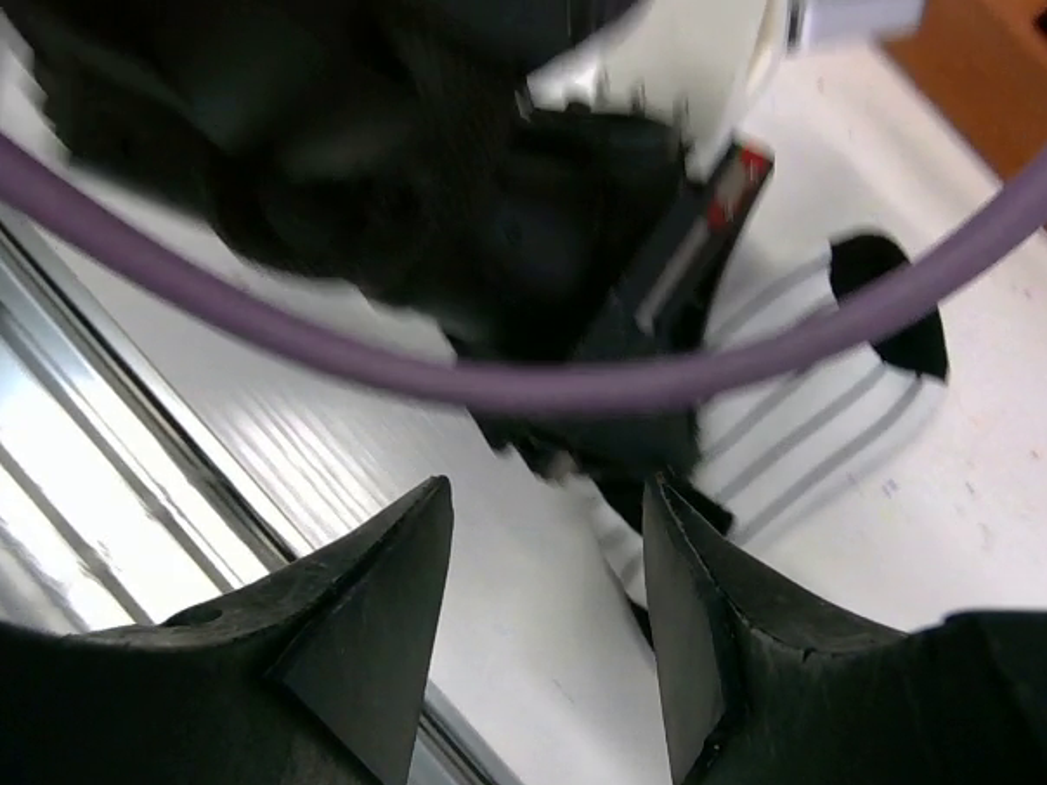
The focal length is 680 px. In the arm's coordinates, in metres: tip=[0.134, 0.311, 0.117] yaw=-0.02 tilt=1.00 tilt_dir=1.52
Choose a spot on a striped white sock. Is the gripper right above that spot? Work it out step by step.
Striped white sock: pixel (787, 442)
Going straight down, the gripper lands at: (545, 496)
Offset right in the image ≈ 0.094 m
Offset up in the image ≈ 0.021 m
Image right, in the arm's axes = (cos(yaw), sin(yaw)) = (cos(-0.02), sin(-0.02)) = (1.000, -0.020)
Image up, in the arm's axes = (-sin(yaw), cos(yaw)) = (0.020, 1.000)
Move = offset right · image right + offset up · image up = 0.094 · (1.000, -0.020) + 0.021 · (0.020, 1.000) = (0.094, 0.019) m
Goal = tip + move = (0.134, 0.311) + (0.094, 0.019) = (0.228, 0.330) m
Distance to move = √(0.094² + 0.019²) = 0.096 m
Lined up (within 0.02 m)? 0.096 ≥ 0.02, so no
